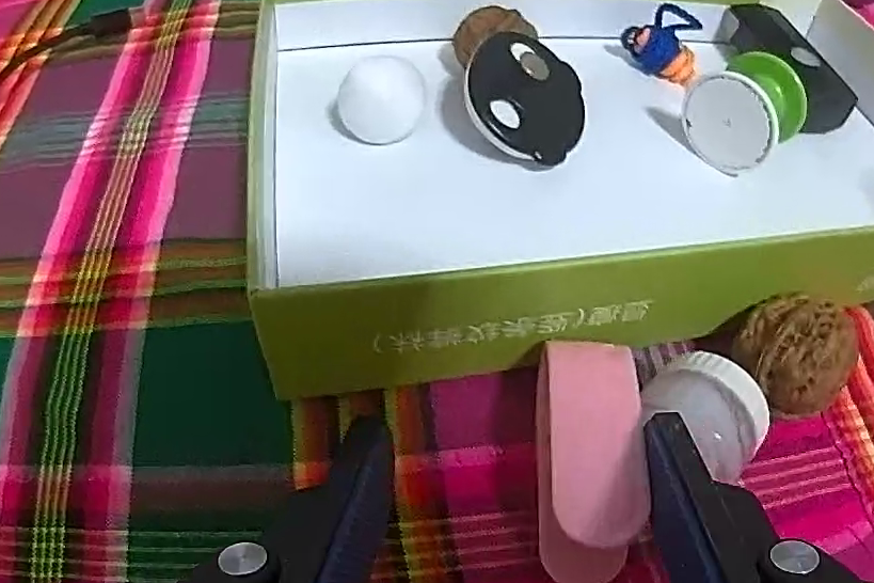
(1) If an editor dragged the two together until they overlapped, respecting occlusion by depth, which of the pink tube near (x=586, y=478) or the black disc near (x=522, y=99) would stay fully visible?
(A) the black disc (B) the pink tube
Solution: B
(2) If something were placed exactly halfway between the walnut near (x=796, y=352) and the black disc near (x=522, y=99), would it appear to the left of the walnut near (x=796, y=352)?
(A) no (B) yes
Solution: B
(3) If the white ball near (x=380, y=99) were spun around to face directly away from the blue-orange toy near (x=657, y=51), which side of the picture would it be facing, right or left?
(A) left (B) right
Solution: A
(4) Trimming the image from the bottom edge upward, which of the blue-orange toy near (x=657, y=51) or the white cap near (x=705, y=406) stays visible longer?
(A) the white cap (B) the blue-orange toy
Solution: B
(5) Imagine looking back at the camera from the far side of the scene. Would the white ball near (x=380, y=99) be on your right or left compared to the white cap near (x=705, y=406)?
(A) right (B) left
Solution: A
(6) Stretching a string straight from the camera to each, which of the blue-orange toy near (x=657, y=51) or the pink tube near (x=586, y=478) needs more string?
(A) the pink tube (B) the blue-orange toy
Solution: B
